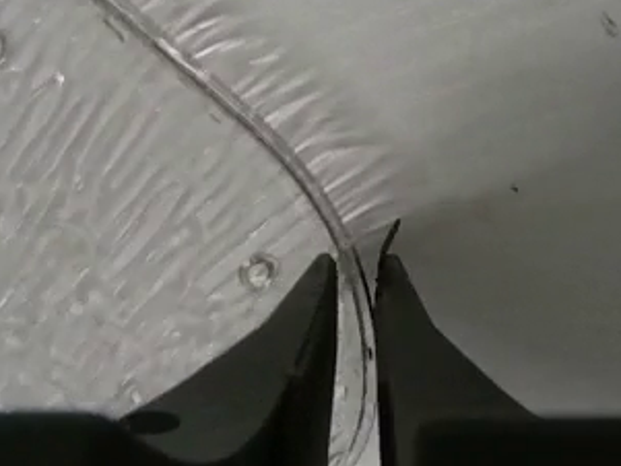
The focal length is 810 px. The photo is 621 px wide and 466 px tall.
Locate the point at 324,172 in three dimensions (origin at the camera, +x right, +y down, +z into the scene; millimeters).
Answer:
(3, -11, 142)

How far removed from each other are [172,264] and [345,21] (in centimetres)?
6.3

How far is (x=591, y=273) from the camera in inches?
5.27

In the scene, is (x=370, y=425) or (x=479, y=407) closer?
(x=479, y=407)

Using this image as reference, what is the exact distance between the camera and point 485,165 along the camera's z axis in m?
0.129

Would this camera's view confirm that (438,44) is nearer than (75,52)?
Yes

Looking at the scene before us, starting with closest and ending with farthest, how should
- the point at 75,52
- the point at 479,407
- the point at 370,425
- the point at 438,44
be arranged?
1. the point at 479,407
2. the point at 438,44
3. the point at 75,52
4. the point at 370,425

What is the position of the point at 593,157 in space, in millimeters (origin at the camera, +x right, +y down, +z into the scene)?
(44, -12, 121)

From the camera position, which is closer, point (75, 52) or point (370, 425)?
point (75, 52)

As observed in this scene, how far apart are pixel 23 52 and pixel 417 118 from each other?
7.3 cm

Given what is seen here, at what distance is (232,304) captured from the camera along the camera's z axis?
0.530ft

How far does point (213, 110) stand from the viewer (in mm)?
142

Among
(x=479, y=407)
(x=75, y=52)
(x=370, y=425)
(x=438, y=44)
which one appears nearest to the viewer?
(x=479, y=407)

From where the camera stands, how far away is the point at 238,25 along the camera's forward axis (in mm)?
131

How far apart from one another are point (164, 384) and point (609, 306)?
95 millimetres

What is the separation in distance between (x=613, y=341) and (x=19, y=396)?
5.22 inches

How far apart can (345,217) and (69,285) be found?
0.207 feet

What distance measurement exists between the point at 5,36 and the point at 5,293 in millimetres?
58

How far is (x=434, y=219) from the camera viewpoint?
13.9 centimetres

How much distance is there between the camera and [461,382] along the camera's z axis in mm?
87

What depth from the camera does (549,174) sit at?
0.413 ft

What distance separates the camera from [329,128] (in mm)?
136

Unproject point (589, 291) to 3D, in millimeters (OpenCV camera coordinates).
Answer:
(48, 10, 136)
